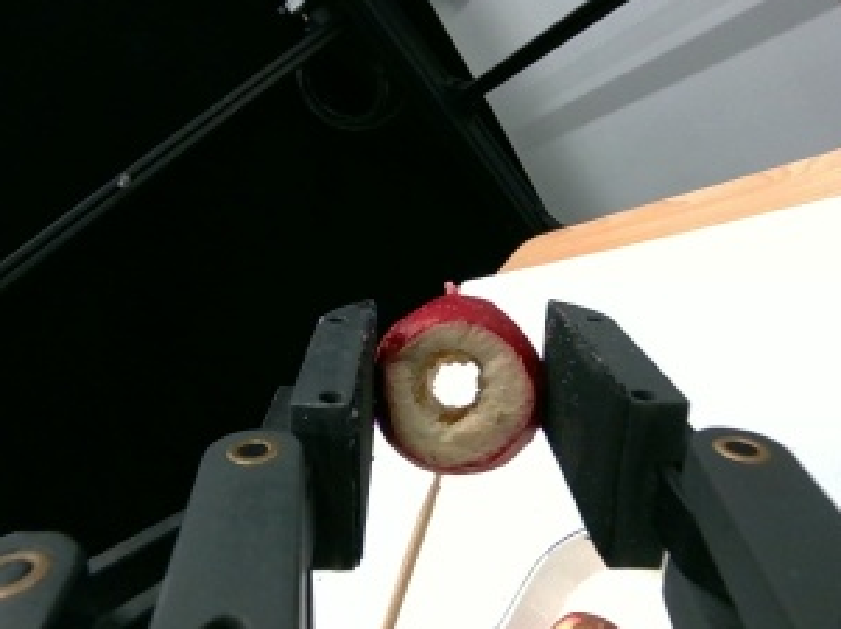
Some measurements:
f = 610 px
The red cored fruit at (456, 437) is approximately 1.0 inches in width.
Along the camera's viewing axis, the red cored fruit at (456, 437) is 3.5 inches out.
